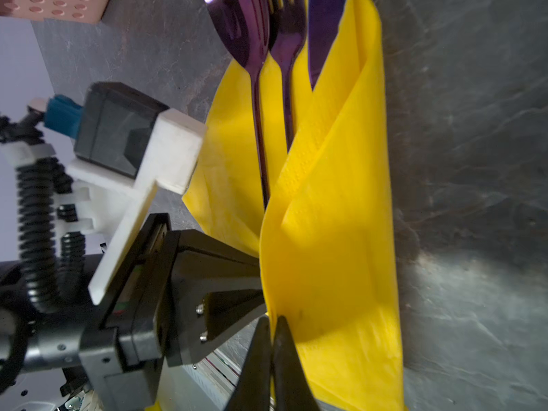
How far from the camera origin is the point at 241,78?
0.14 m

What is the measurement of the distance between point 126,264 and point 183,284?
34 mm

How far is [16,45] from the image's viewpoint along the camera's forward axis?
446 millimetres

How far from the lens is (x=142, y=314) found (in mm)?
98

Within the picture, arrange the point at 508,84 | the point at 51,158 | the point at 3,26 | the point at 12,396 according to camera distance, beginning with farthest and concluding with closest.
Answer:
the point at 3,26 > the point at 12,396 > the point at 51,158 > the point at 508,84

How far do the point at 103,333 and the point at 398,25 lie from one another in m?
0.16

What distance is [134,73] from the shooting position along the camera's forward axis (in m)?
0.23

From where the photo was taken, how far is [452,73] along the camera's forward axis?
83 mm

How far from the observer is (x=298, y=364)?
69 mm

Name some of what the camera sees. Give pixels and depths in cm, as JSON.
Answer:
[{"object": "spoon", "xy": [240, 32], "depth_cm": 12.0}, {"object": "knife", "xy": [325, 35], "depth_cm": 10.2}]

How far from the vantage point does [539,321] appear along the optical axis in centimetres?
8.9

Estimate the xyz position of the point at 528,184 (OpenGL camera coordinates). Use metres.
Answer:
(0.087, 0.007, -0.080)

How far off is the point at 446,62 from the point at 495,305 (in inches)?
3.64

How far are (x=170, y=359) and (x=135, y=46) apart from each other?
0.820 feet

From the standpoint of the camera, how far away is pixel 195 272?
124mm

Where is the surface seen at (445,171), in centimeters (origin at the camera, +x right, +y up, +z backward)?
(6.9, 1.3, -9.3)

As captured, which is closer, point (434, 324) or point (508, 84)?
point (508, 84)

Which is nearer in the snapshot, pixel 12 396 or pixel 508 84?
pixel 508 84
